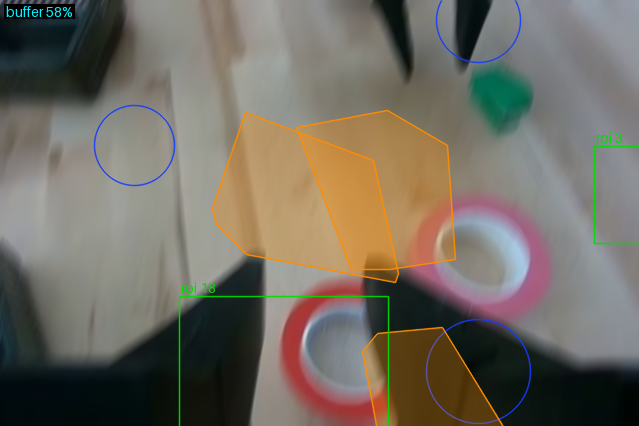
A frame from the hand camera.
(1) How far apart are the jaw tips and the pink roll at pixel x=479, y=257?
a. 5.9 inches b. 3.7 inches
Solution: a.
